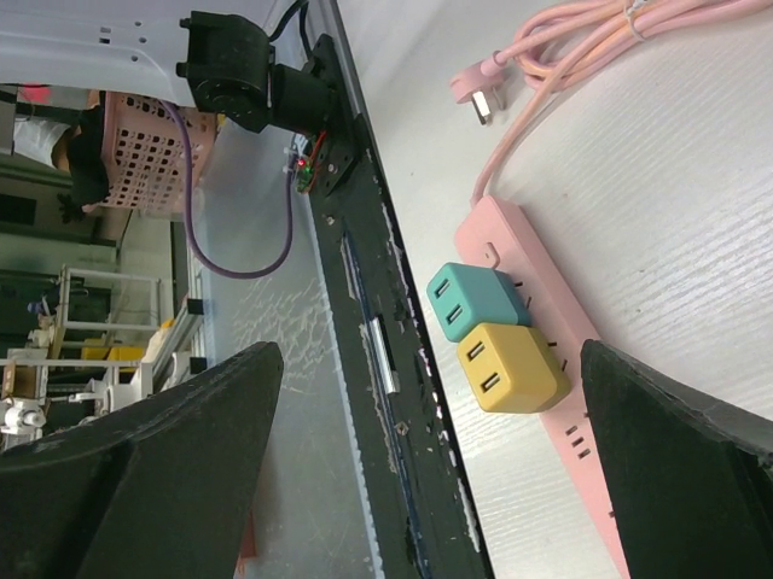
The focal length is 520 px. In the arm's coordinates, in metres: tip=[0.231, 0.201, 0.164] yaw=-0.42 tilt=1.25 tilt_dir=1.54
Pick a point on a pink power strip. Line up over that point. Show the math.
Pink power strip: pixel (498, 241)
Where the gripper would land: (680, 365)
Gap right in the picture ≈ -0.091 m
Gap up in the picture ≈ 0.076 m
Picture right, in the arm's axes = (cos(yaw), sin(yaw)) = (cos(-0.42), sin(-0.42)) = (0.913, -0.408)
Picture up, in the arm's axes = (-sin(yaw), cos(yaw)) = (0.408, 0.913)
Move = gap right · picture right + gap up · picture up = -0.091 · (0.913, -0.408) + 0.076 · (0.408, 0.913) = (-0.052, 0.107) m
New position = tip + move = (0.231, 0.201) + (-0.052, 0.107) = (0.179, 0.308) m
Length of the move = √((-0.052)² + 0.107²) = 0.119 m
Lined up before moving (within 0.02 m)? 0.119 ≥ 0.02, so no
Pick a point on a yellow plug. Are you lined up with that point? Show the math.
Yellow plug: pixel (519, 382)
Where the gripper would land: (680, 365)
Gap right in the picture ≈ -0.044 m
Gap up in the picture ≈ -0.009 m
Picture right, in the arm's axes = (cos(yaw), sin(yaw)) = (cos(-0.42), sin(-0.42)) = (0.913, -0.408)
Picture up, in the arm's axes = (-sin(yaw), cos(yaw)) = (0.408, 0.913)
Move = gap right · picture right + gap up · picture up = -0.044 · (0.913, -0.408) + (-0.009) · (0.408, 0.913) = (-0.044, 0.010) m
New position = tip + move = (0.231, 0.201) + (-0.044, 0.010) = (0.187, 0.211) m
Length of the move = √((-0.044)² + 0.010²) = 0.045 m
Lined up (within 0.02 m)? 0.045 ≥ 0.02, so no
